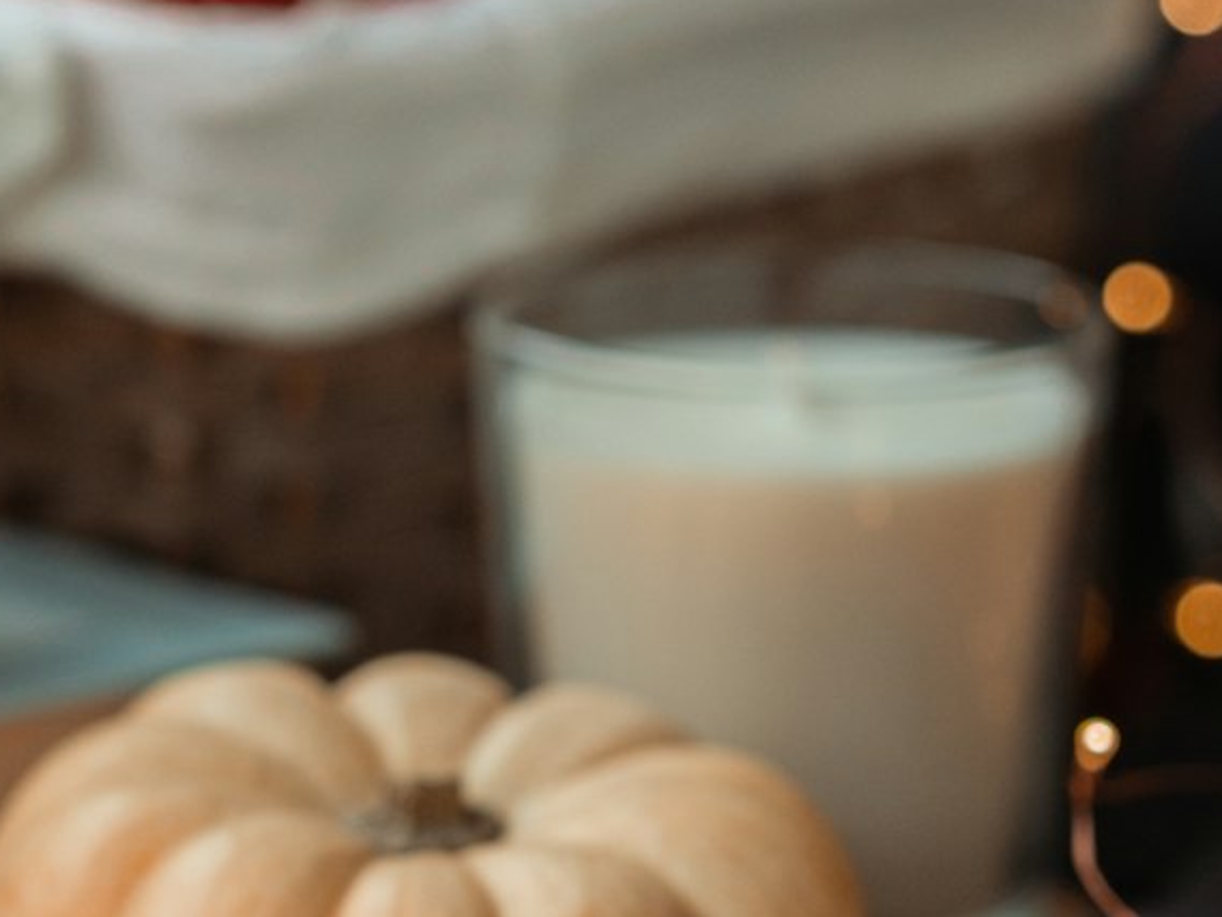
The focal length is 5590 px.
Operator: What depth would a depth sensor at the camera report for the wicker basket at (372,411) (metres)? Round it.
Robot: 0.76
Operator: Distance of pixel (1092,802) from the lens (metres)? Round it.
Robot: 0.78
Operator: Can you tell how far the white cloth basket liner at (443,82) is from the camera (metres)? Round it.
Robot: 0.73
Operator: Depth reading at the unlit candle in glass at (821,574) (metres)? Round it.
Robot: 0.71
Operator: Pixel (409,170) — depth (metres)? Round it.
Robot: 0.74
Operator: Could you work out the distance between the white cloth basket liner at (443,82) and the unlit candle in glass at (821,574) (metres)? Round it.
Robot: 0.08
Operator: Can you tell how far pixel (709,293) is from the camera (metres)? Round it.
Robot: 0.76
